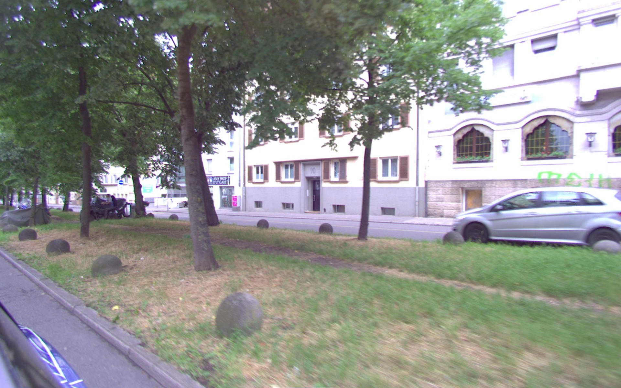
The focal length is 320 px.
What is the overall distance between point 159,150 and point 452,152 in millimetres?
14931

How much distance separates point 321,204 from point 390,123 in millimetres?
15738

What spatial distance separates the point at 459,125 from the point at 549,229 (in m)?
9.60

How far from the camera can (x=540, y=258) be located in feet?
17.1

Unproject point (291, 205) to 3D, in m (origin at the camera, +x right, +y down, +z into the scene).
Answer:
(-1.08, 0.92, 25.11)

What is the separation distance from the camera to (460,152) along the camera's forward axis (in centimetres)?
1701

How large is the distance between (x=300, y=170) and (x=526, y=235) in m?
16.7

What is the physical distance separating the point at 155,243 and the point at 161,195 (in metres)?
42.5

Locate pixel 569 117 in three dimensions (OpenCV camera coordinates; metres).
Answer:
(11.28, -3.12, 13.81)

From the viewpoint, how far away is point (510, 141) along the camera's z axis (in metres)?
15.2

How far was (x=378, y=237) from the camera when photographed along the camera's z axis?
1024cm

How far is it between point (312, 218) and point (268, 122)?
51.2 ft

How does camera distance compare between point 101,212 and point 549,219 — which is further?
point 101,212

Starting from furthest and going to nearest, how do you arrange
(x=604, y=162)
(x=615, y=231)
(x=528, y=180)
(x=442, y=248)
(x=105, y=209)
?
(x=105, y=209)
(x=528, y=180)
(x=604, y=162)
(x=615, y=231)
(x=442, y=248)

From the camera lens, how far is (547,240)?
829cm

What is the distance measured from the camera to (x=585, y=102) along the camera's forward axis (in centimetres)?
1344

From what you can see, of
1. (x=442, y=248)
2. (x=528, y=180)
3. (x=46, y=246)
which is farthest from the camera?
(x=528, y=180)

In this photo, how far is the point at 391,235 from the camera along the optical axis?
37.3 feet

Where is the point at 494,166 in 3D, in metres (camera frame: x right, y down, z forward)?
(9.17, -1.25, 15.66)

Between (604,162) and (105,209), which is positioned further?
(105,209)

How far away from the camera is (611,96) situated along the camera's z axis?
42.6ft

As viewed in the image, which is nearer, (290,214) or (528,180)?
(528,180)

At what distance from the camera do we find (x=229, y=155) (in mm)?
29564
